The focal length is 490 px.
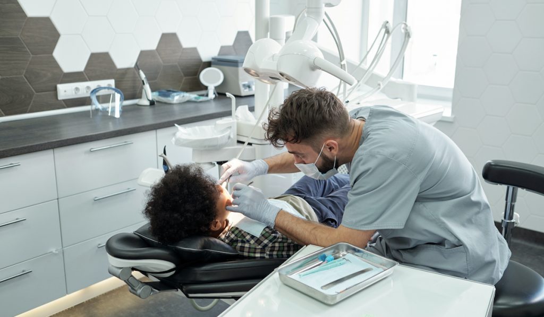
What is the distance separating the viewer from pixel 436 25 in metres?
3.62

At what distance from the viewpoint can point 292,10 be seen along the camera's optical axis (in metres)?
3.96

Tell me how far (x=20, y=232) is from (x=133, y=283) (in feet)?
3.29

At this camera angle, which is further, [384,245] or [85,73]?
[85,73]

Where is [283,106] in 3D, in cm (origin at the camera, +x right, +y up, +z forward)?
(3, 16, 147)

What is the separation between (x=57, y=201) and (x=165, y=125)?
65 cm

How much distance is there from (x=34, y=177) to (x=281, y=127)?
121cm

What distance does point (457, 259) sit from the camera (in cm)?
142

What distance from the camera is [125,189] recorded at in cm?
244

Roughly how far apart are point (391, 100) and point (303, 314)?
1945 mm

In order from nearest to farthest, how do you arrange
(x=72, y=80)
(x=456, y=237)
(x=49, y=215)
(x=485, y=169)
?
(x=456, y=237) < (x=485, y=169) < (x=49, y=215) < (x=72, y=80)

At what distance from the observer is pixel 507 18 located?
2902 millimetres

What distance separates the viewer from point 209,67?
3348 millimetres

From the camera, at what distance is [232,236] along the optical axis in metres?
1.58

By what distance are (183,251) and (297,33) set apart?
2.90 feet

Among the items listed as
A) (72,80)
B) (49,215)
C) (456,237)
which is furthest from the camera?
(72,80)

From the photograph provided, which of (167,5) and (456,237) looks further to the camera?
(167,5)

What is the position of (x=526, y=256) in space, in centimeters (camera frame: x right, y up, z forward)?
(153, -59, 296)

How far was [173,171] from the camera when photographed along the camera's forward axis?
5.05 ft

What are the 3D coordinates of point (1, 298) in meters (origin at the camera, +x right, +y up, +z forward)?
(-1.14, -0.59, 2.07)

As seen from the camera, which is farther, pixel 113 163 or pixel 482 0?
pixel 482 0

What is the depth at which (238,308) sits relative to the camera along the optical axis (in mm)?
1033

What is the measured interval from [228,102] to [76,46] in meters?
0.95
